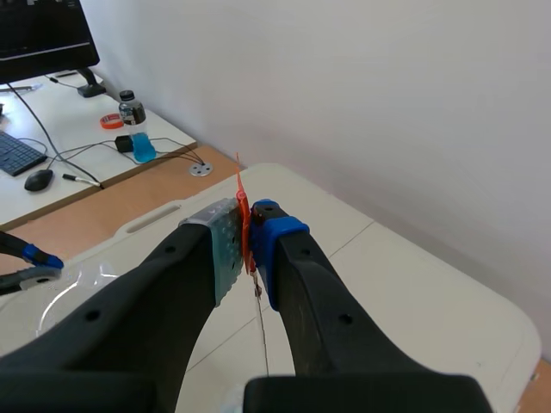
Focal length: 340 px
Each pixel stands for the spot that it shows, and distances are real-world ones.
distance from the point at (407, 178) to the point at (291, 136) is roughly 311 millimetres
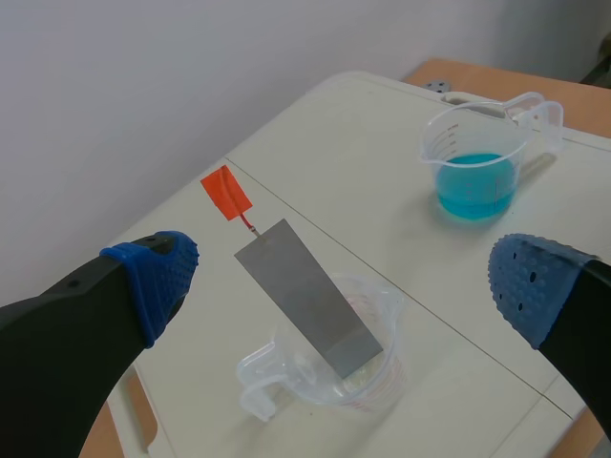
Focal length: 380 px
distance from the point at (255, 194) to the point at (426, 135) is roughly 245 millimetres
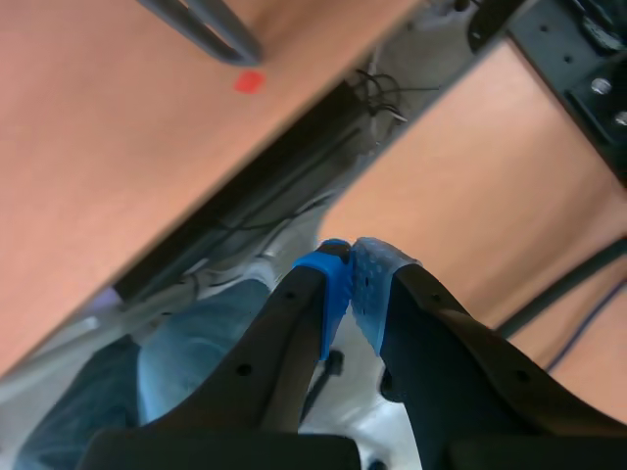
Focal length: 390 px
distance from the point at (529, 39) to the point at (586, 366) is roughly 274 millimetres
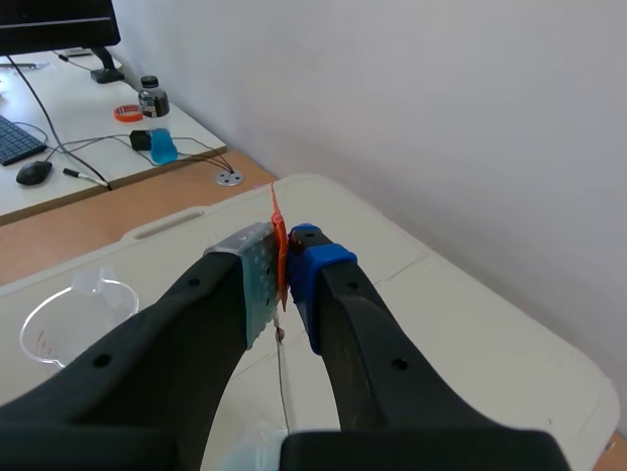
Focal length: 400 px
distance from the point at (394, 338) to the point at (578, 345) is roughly 663 millimetres
